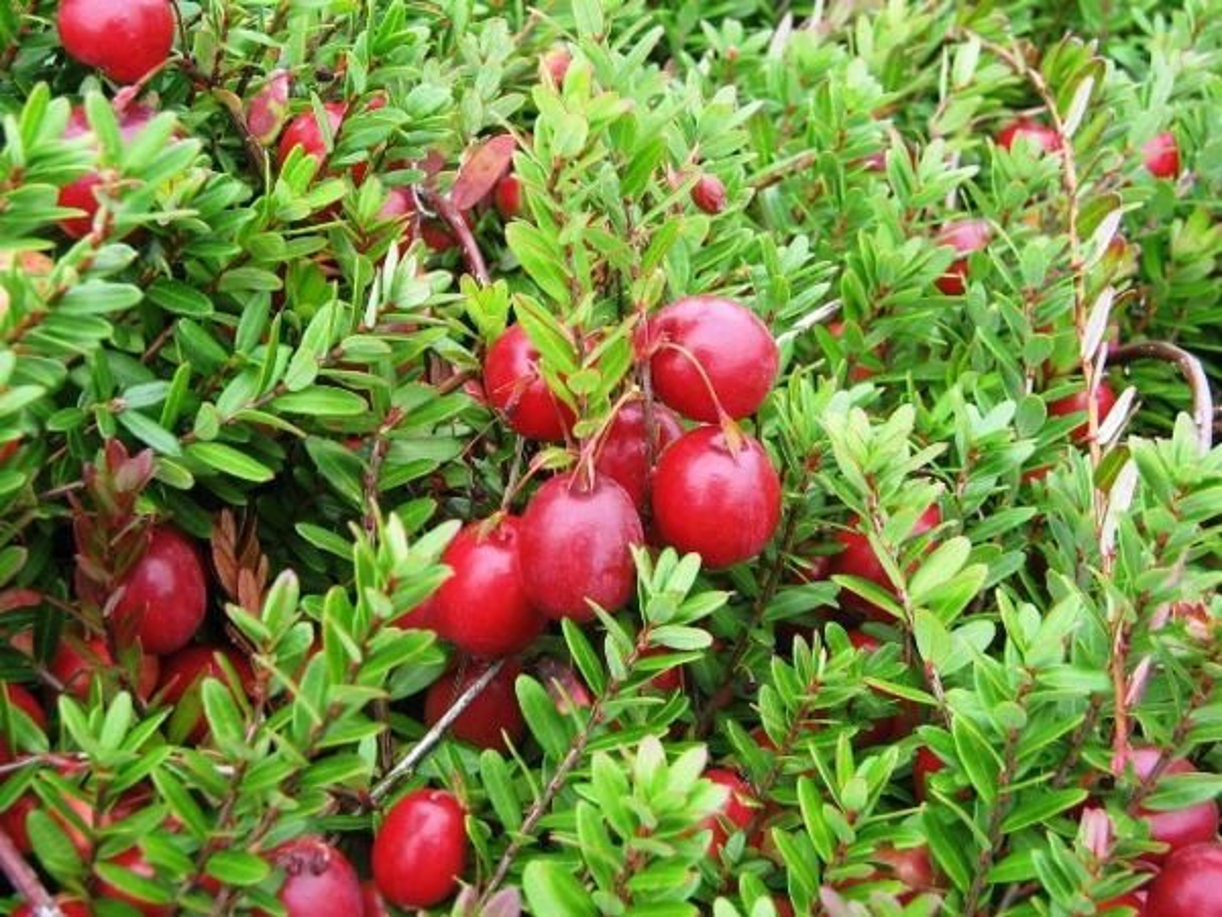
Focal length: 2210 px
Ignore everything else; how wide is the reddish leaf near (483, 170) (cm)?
0.5
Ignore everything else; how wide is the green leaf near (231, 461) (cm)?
0.3
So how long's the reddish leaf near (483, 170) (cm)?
1.3
